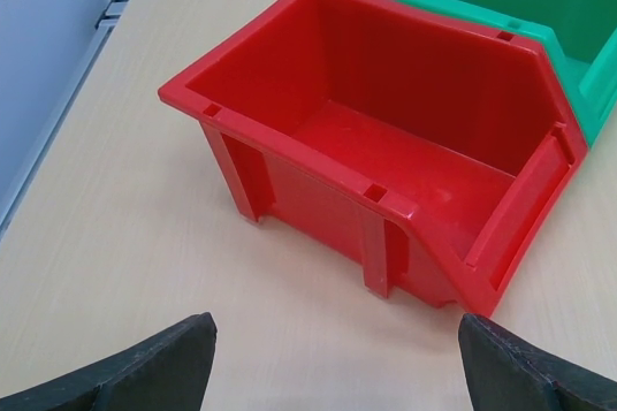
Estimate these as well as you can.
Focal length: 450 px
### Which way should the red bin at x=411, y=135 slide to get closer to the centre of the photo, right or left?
left

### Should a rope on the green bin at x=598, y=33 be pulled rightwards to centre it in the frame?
no

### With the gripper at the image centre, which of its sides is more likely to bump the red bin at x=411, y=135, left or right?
right

